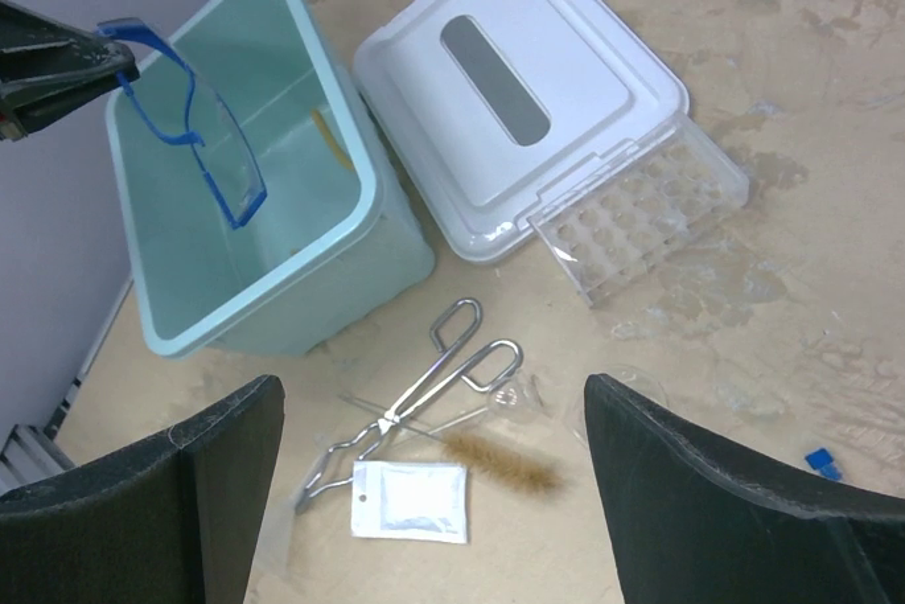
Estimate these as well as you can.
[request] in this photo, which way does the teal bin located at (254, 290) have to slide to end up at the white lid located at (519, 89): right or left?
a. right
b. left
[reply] a. right
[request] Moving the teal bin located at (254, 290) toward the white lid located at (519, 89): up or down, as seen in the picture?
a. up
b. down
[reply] a. up
